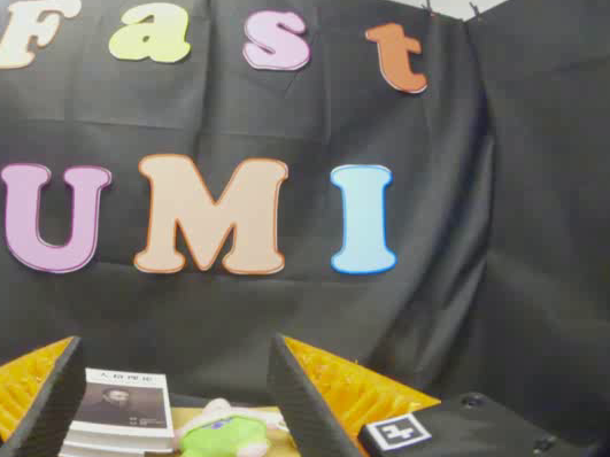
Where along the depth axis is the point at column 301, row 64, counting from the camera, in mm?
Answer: 1017 millimetres
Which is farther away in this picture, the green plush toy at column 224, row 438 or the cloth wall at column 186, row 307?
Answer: The cloth wall
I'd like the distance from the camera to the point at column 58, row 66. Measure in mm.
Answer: 823 millimetres
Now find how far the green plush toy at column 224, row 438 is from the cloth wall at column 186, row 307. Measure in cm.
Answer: 45.4 centimetres
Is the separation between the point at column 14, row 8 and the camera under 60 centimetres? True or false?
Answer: False
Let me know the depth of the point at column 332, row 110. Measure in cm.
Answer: 101.4 centimetres
